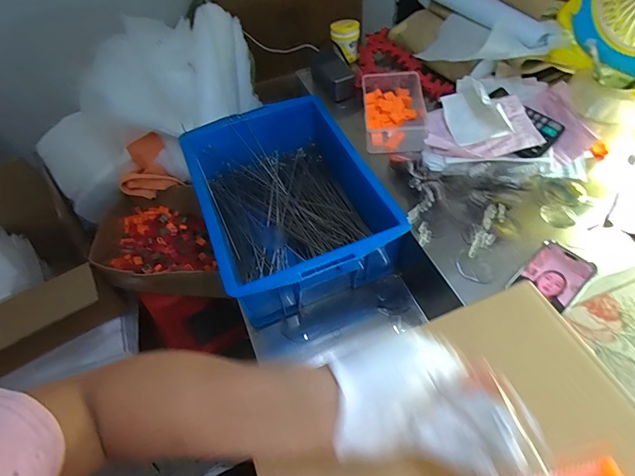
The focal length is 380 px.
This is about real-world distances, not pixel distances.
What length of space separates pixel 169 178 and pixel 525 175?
872mm

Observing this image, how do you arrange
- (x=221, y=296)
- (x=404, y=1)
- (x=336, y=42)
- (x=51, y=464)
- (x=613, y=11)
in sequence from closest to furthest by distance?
(x=51, y=464)
(x=613, y=11)
(x=336, y=42)
(x=221, y=296)
(x=404, y=1)

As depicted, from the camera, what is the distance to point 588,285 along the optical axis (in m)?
0.519

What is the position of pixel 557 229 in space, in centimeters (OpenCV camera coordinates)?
(38.0, -1.4, 59.8)

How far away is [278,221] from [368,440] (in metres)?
0.531

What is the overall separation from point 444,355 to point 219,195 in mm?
611

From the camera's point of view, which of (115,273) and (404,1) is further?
(404,1)

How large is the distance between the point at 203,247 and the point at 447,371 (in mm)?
956

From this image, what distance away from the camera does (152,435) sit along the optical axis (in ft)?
0.907

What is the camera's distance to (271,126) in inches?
32.19

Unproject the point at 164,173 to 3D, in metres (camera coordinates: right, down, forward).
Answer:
(-0.423, -0.180, 1.042)

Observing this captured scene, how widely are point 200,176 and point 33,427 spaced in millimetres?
634

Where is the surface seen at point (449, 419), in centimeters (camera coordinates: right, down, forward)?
(8.9, 12.2, 25.4)

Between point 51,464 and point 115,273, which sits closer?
point 51,464

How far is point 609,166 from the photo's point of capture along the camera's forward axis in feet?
2.235

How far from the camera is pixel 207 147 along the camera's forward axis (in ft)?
2.579

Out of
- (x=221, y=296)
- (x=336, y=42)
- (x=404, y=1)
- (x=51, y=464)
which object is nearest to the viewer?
(x=51, y=464)

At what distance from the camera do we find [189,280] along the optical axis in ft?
3.238

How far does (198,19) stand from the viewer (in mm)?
982

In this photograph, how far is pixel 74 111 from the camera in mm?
1300

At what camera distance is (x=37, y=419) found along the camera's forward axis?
227 millimetres

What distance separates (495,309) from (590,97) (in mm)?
551
